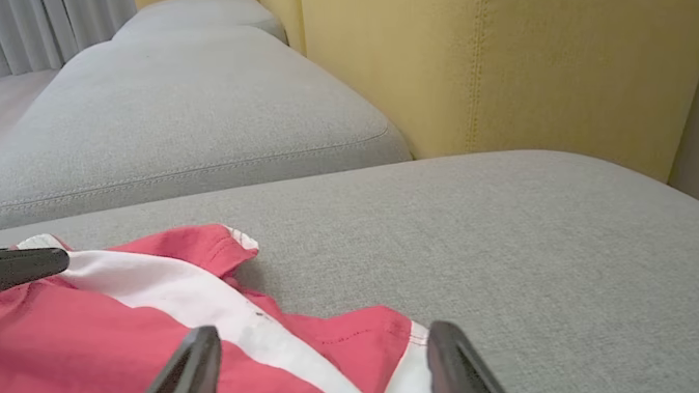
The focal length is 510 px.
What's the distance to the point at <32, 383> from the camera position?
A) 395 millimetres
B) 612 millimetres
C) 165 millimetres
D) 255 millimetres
C
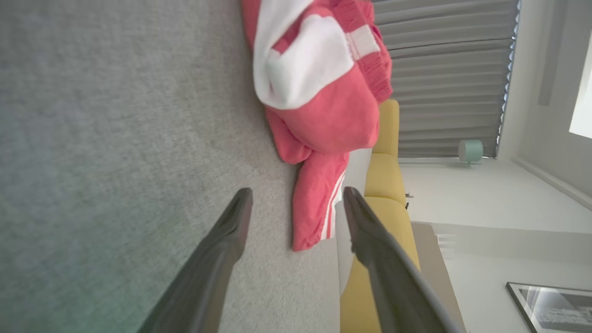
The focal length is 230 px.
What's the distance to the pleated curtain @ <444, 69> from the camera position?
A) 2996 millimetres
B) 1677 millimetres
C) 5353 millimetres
A
